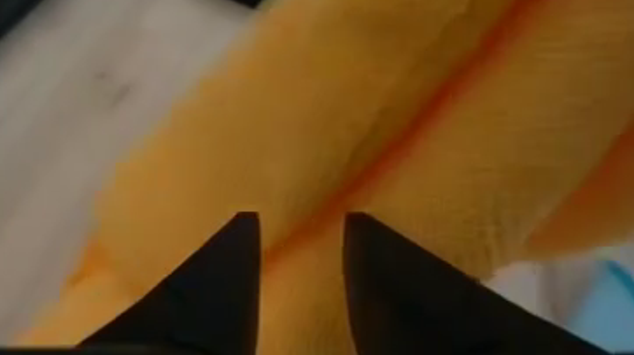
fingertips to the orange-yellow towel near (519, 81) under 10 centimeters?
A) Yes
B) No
A
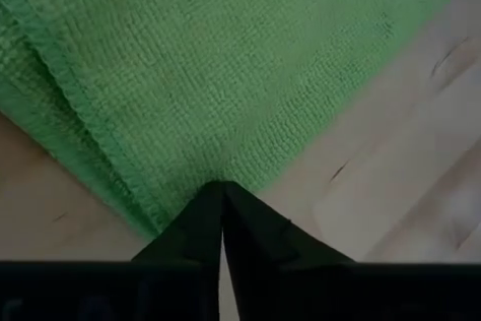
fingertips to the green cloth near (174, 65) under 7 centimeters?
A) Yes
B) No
A
